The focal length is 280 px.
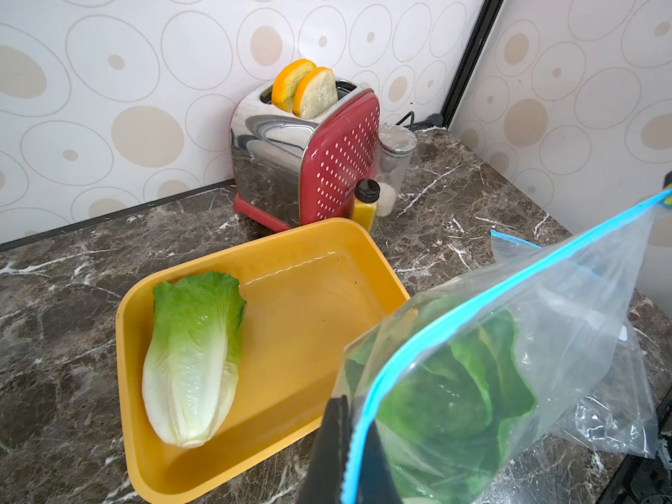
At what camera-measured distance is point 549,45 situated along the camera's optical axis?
59.7 centimetres

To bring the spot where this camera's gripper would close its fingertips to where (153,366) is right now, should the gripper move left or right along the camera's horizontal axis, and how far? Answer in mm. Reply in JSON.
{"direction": "left", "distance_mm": 203}

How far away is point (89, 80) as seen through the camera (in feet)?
1.343

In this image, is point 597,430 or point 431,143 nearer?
point 597,430

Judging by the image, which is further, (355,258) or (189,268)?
(355,258)

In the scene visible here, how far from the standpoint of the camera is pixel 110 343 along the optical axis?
39.7cm

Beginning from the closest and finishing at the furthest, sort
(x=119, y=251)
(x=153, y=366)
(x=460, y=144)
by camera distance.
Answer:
(x=153, y=366) → (x=119, y=251) → (x=460, y=144)

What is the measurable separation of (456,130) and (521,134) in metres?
0.199

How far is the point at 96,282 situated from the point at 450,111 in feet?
3.000

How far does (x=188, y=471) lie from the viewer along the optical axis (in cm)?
31.1

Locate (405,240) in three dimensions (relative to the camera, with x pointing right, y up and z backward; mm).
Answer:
(140, 21, -555)

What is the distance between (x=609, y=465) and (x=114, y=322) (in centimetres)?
71.2

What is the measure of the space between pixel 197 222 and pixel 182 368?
0.292m

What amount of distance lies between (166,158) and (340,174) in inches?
13.13

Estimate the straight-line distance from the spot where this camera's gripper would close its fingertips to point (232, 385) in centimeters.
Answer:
29.9

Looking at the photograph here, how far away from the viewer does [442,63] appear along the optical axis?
72.5 centimetres

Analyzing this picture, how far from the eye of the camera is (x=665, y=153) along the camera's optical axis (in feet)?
1.641

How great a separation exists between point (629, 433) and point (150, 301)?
0.668 m

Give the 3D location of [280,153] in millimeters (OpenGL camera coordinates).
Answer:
(-78, 131, -404)

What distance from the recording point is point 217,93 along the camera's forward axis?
508 mm

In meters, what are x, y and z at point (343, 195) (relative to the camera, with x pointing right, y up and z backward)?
(0.015, 0.097, -0.515)

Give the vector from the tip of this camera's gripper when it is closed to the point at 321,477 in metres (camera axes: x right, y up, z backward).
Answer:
(-0.007, 0.003, 0.032)

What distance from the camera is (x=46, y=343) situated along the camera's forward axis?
390mm

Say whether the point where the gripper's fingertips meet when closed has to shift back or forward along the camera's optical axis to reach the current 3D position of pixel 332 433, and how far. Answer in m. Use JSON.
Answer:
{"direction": "back", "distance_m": 0.020}

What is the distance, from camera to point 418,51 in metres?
0.664

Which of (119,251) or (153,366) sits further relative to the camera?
(119,251)

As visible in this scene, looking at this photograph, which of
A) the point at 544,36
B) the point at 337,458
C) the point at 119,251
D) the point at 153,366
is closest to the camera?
the point at 337,458
